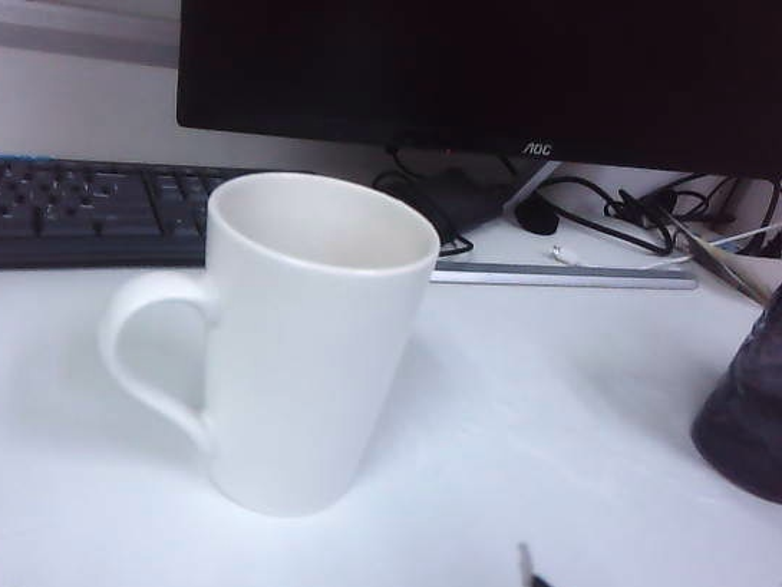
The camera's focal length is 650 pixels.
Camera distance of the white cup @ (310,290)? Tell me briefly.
The white cup @ (310,290) sits 8.2 inches from the camera.
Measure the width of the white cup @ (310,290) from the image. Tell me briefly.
The width across the white cup @ (310,290) works out to 4.0 inches.
